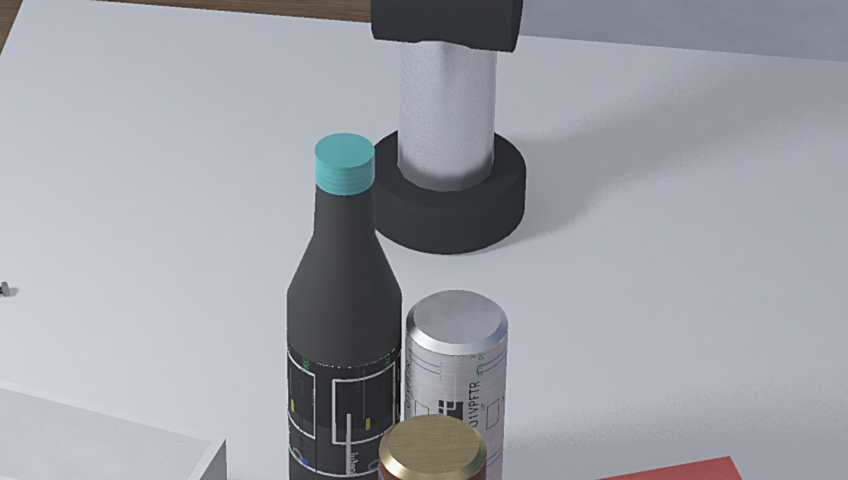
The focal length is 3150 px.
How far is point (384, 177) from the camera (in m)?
1.888
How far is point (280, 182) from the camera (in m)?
1.941
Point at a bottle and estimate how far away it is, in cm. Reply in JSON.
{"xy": [342, 326], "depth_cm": 160.2}
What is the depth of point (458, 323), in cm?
161.7
